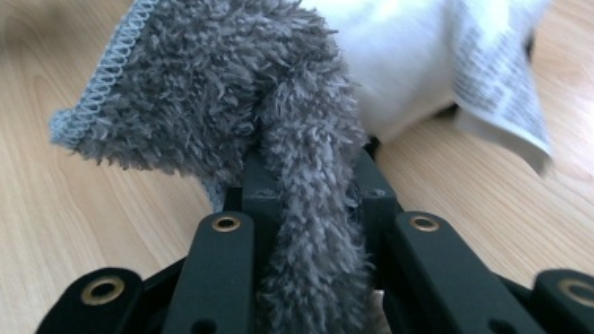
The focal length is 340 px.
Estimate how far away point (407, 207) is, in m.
0.18
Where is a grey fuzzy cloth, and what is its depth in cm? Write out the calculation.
Location: (219, 82)
Opposite edges: (123, 21), (361, 235)
Apparent size = √((361 − 123)² + (235 − 21)²) = 320 px
Physical size ≈ 8.2 cm
Depth = focal length × physical size / apparent size = 340 × 8.2 / 320 = 8.7 cm
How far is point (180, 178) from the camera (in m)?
0.20
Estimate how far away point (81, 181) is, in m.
0.21
